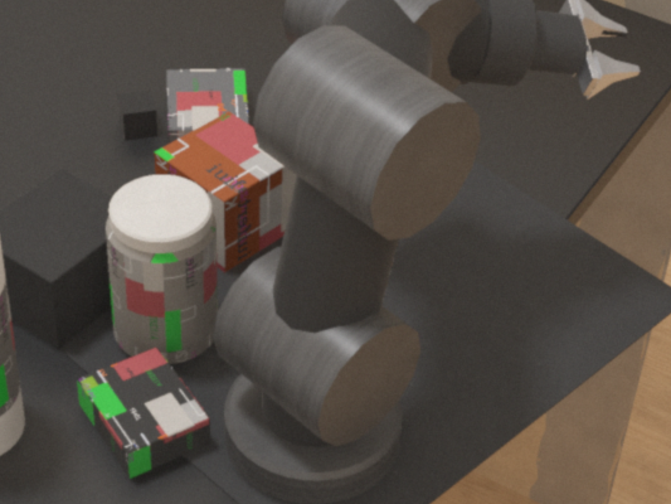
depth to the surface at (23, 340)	1.29 meters
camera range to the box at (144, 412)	1.20 meters
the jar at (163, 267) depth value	1.20 meters
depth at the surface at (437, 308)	1.34 meters
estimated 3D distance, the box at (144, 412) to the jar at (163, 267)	0.11 meters
